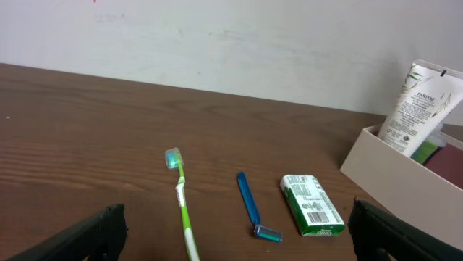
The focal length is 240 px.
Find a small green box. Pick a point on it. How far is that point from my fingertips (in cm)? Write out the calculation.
Where the fingertips would meet: at (230, 214), depth ≈ 9.5 cm
Small green box: at (315, 214), depth ≈ 29.2 cm
Ahead = object depth - fingertip depth = 29.2 - 9.5 = 19.7 cm
Right of the fingertips ≈ 10.4 cm
Down from the fingertips ≈ 7.0 cm
Total distance = √(ahead² + right² + down²) = √(19.7² + 10.4² + 7.0²) = 23.4 cm
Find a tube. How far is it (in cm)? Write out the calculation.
Pixel: (431, 95)
Opposite edges: (402, 153), (444, 67)
Apparent span = √((444 - 402)² + (153 - 67)²) = 96 px
Physical span ≈ 12.4 cm
Depth = focal length × physical span / apparent span = 240 × 12.4 / 96 = 31.0 cm
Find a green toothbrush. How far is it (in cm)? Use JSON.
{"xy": [174, 162], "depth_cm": 34.3}
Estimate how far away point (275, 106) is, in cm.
61.0
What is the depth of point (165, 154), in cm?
37.0
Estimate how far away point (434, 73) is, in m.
0.299
